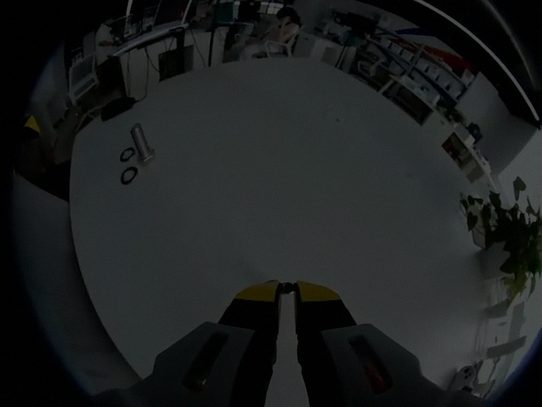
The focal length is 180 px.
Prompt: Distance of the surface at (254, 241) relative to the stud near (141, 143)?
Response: 21.6 centimetres

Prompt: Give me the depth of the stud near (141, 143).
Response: 18.7 centimetres

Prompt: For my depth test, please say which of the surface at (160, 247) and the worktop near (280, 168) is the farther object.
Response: the worktop near (280, 168)

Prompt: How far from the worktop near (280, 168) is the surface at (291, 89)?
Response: 31.8 centimetres

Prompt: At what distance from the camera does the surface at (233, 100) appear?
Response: 34.4 centimetres

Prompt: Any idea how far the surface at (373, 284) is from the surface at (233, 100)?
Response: 43.5 centimetres

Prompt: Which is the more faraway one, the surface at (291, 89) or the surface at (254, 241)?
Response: the surface at (291, 89)

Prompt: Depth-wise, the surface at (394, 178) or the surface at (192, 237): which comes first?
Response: the surface at (192, 237)

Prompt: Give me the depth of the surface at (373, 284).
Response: 20.1 centimetres

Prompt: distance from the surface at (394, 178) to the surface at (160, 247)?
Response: 42.2 centimetres

